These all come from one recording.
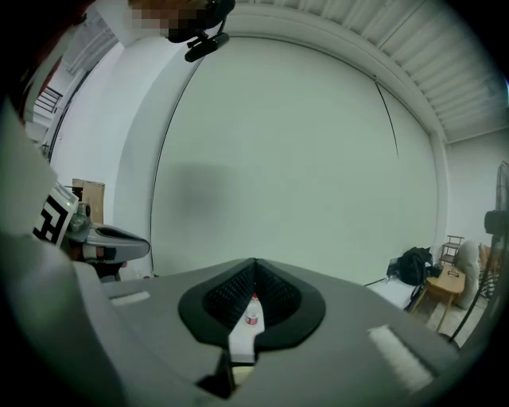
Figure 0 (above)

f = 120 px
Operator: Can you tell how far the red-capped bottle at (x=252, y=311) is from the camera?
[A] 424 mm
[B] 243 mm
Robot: A
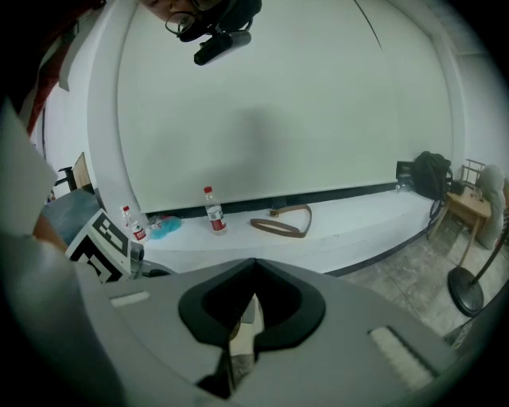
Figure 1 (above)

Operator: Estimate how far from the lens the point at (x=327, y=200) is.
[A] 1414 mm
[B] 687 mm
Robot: B
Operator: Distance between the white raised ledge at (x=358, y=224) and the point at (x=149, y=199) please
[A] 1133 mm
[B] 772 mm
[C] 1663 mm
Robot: A
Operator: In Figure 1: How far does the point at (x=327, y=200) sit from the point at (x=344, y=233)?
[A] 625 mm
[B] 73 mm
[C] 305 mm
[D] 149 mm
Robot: C
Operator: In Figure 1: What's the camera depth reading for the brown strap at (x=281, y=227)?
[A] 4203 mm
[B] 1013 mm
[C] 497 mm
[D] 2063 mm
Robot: C
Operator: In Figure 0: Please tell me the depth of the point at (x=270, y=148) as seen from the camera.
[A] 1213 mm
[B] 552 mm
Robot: B
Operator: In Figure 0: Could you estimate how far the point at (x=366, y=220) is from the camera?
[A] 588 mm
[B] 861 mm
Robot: A
